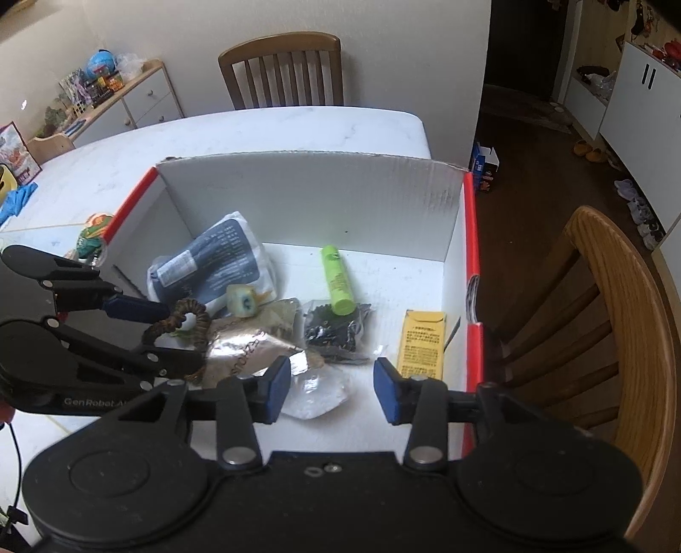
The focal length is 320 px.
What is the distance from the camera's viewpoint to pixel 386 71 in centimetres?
96.8

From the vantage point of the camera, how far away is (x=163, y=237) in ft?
0.941

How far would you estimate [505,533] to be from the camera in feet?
0.110

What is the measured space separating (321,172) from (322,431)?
0.199m

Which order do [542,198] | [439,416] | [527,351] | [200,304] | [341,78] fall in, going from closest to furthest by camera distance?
[439,416] < [200,304] < [527,351] < [341,78] < [542,198]

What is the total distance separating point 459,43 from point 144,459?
127.8 cm

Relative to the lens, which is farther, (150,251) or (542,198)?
(542,198)

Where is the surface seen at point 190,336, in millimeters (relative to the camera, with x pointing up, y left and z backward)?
(-36, 114, -232)

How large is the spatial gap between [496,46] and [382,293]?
108.31 inches

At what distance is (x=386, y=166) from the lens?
0.717 feet

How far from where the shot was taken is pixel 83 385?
0.101m

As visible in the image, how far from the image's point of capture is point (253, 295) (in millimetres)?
233

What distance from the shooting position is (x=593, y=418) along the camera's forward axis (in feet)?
0.881

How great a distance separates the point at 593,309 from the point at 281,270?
4.260 ft

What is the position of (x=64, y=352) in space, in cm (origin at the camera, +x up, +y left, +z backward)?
(-2.9, 12.7, -10.7)

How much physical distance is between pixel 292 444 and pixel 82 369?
15.9 cm

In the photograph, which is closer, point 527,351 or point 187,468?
point 187,468

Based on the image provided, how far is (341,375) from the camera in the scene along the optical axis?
0.731ft

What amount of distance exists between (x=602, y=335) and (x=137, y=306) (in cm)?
49.5

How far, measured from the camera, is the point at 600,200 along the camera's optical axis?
1357 millimetres

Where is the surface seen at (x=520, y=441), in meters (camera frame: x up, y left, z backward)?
(-0.033, -0.041, -0.055)

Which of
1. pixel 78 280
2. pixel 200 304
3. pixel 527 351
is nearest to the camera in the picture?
pixel 78 280

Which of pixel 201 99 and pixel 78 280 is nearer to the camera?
pixel 78 280
